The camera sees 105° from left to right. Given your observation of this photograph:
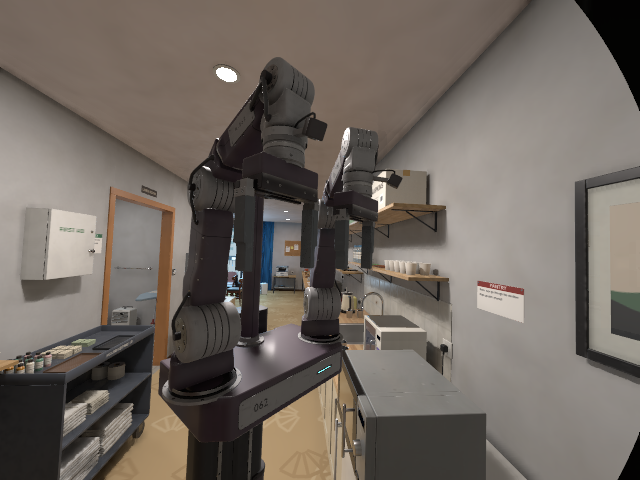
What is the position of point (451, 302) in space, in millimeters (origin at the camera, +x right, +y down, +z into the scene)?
(728, 346, 1358)

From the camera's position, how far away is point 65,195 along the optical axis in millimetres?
1834

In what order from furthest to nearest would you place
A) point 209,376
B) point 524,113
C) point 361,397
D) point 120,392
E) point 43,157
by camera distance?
point 120,392
point 43,157
point 524,113
point 361,397
point 209,376

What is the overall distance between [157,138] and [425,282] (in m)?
2.62

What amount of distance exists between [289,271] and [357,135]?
30.175ft

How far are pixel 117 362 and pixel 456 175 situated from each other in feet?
9.61

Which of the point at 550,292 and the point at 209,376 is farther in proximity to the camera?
the point at 550,292

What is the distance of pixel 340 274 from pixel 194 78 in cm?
389.6

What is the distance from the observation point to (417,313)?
5.650 feet

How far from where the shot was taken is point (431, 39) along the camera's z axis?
1.13m

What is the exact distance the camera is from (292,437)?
212.8 centimetres

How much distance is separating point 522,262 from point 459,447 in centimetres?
67.8

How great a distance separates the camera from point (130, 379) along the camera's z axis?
6.591 ft

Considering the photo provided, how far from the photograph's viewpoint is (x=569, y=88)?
0.80 m

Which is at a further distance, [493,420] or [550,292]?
[493,420]

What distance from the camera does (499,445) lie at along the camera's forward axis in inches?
39.84

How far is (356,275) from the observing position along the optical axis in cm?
352.3

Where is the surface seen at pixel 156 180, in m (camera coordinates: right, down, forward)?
(-1.993, -0.725, 2.991)

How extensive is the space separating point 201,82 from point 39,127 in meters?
1.18

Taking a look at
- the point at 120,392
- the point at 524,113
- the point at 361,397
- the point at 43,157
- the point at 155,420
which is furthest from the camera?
the point at 155,420

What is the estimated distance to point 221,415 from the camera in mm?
449

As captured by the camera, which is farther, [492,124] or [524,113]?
[492,124]

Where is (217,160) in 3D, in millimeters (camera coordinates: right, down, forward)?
(-190, -147, 455)
